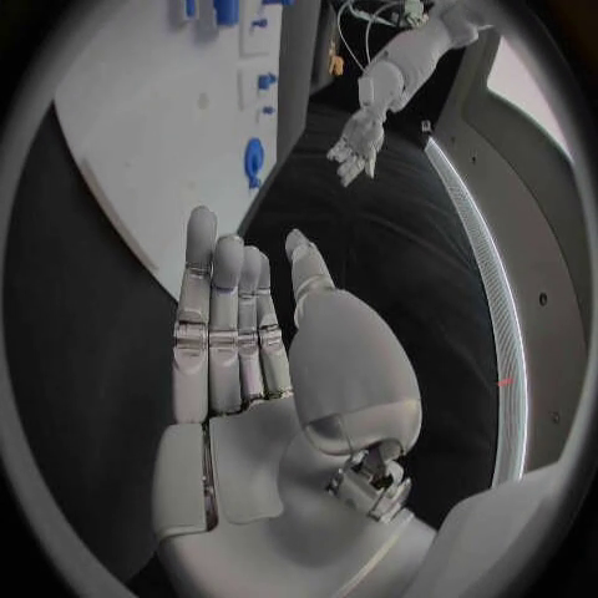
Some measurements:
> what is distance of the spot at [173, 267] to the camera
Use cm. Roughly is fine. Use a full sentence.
The camera is separated from the spot at [173, 267] by 17 centimetres.
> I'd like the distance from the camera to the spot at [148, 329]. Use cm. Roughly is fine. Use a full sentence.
The spot at [148, 329] is at a depth of 16 centimetres.
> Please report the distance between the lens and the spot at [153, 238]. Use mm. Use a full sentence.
The camera is separated from the spot at [153, 238] by 132 millimetres.
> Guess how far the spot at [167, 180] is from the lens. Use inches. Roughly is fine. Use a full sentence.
From where the picture was taken, the spot at [167, 180] is about 5 inches away.
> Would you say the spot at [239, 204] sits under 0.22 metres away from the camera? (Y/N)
N
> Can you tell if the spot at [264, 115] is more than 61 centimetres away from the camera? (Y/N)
N
